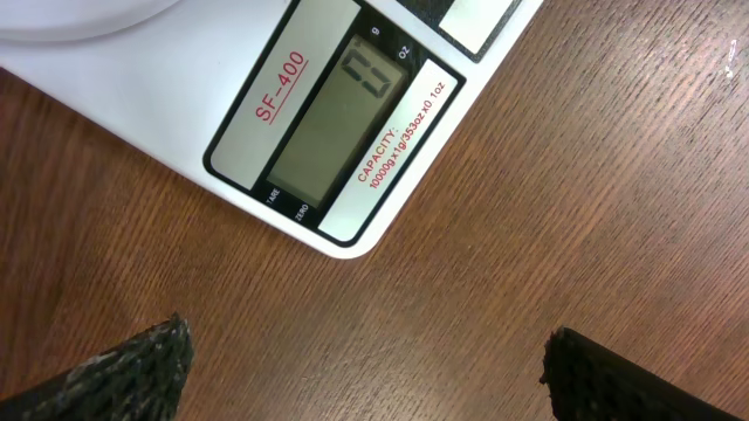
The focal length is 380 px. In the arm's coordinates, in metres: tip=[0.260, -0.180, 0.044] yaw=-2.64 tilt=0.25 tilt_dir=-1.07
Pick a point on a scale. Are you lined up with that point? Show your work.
Scale: pixel (295, 99)
Where the gripper would land: (373, 269)
Error right in the picture ≈ -0.024 m
Error up in the picture ≈ 0.062 m
Picture right, in the arm's axes = (cos(yaw), sin(yaw)) = (cos(-2.64), sin(-2.64)) = (-0.877, -0.481)
Picture up, in the arm's axes = (-sin(yaw), cos(yaw)) = (0.481, -0.877)
Move = error right · picture right + error up · picture up = -0.024 · (-0.877, -0.481) + 0.062 · (0.481, -0.877) = (0.051, -0.043) m
Target = tip + move = (0.260, -0.180) + (0.051, -0.043) = (0.311, -0.223) m
Distance to move = √(0.051² + (-0.043)²) = 0.067 m
Lined up (within 0.02 m)? 0.067 ≥ 0.02, so no
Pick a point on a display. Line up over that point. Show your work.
Display: pixel (363, 85)
Where the gripper would land: (373, 269)
Error right in the picture ≈ -0.003 m
Error up in the picture ≈ 0.067 m
Picture right, in the arm's axes = (cos(yaw), sin(yaw)) = (cos(-2.64), sin(-2.64)) = (-0.877, -0.481)
Picture up, in the arm's axes = (-sin(yaw), cos(yaw)) = (0.481, -0.877)
Move = error right · picture right + error up · picture up = -0.003 · (-0.877, -0.481) + 0.067 · (0.481, -0.877) = (0.035, -0.057) m
Target = tip + move = (0.260, -0.180) + (0.035, -0.057) = (0.295, -0.237) m
Distance to move = √(0.035² + (-0.057)²) = 0.067 m
Lined up before the move (within 0.02 m)? 0.067 ≥ 0.02, so no
